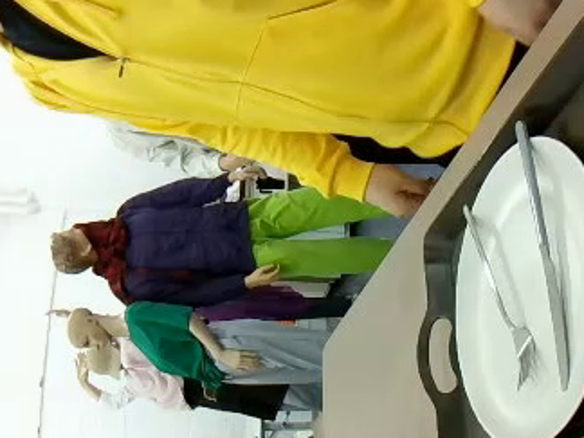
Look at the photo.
what depth is pixel column 38, row 164 at
1) 513.5 cm
2) 251.6 cm
1
Is pixel column 556, row 200 nearer to the point the photo was taken from than pixel column 278, row 337?
1) No
2) Yes
2
Estimate depth: pixel column 226, row 6.
1) 34.8 cm
2) 174.8 cm
3) 59.6 cm
4) 102.0 cm
3
Could you estimate how far pixel column 529, row 246 is from the camera?
1) 17.2 cm
2) 51.8 cm
3) 29.9 cm
2
Is pixel column 565, row 100 farther from the camera than pixel column 175, row 226?
1) Yes
2) No
2
